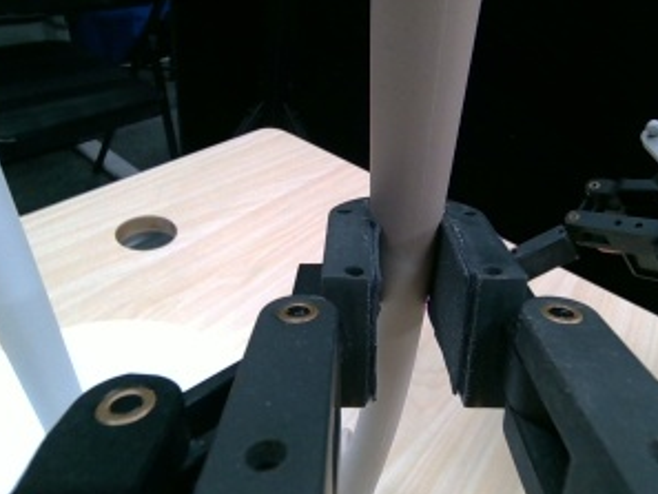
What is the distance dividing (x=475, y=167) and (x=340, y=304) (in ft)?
4.091

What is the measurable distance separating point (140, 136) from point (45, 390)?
177.9cm

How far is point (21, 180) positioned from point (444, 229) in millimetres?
1743

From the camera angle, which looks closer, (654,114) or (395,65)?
(395,65)

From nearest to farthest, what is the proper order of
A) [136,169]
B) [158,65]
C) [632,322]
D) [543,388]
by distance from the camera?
[543,388], [632,322], [158,65], [136,169]

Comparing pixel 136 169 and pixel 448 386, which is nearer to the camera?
pixel 448 386

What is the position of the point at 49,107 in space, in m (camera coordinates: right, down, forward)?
(-0.571, -0.288, 1.033)

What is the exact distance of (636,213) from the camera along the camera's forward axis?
0.773 ft

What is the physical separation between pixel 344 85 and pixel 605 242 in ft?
4.222

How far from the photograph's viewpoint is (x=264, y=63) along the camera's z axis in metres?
1.433

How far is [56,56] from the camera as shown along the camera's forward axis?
47.64 inches

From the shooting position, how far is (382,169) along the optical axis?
0.091m

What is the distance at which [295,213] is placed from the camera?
1.591ft

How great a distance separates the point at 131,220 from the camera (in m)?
0.448

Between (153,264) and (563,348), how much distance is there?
1.253 feet

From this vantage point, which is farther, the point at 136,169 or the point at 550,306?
the point at 136,169

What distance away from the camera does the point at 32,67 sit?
1.137 m

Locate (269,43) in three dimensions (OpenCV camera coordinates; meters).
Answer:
(-0.168, -0.584, 1.388)

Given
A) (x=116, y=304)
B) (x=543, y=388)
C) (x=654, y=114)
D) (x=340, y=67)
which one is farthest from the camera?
(x=340, y=67)

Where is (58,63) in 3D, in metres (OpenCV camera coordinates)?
(-0.635, -0.435, 1.182)

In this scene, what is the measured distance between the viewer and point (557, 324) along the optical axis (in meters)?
0.069

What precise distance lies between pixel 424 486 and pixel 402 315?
0.214 m

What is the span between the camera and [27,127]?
0.990m
